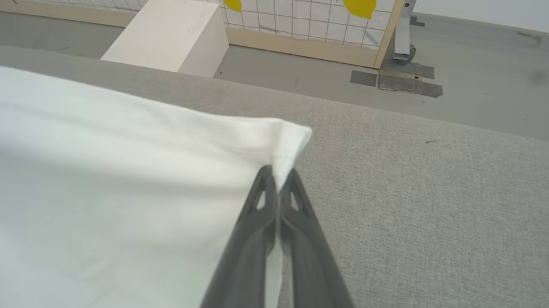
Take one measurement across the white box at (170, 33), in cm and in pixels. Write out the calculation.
Real size ~ 29.0 cm
Opposite edges: (126, 26), (228, 43)
Size in pixels = sqrt((228 - 126)**2 + (43 - 26)**2) = 103 px
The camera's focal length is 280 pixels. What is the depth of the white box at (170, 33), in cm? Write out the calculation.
Depth = focal length * real size / size in pixels = 280 * 29.0 / 103 = 78.8 cm
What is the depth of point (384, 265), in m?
0.221
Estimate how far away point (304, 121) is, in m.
0.310
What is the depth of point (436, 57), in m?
0.805
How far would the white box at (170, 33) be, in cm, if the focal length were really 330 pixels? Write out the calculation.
Depth = focal length * real size / size in pixels = 330 * 29.0 / 103 = 92.9 cm
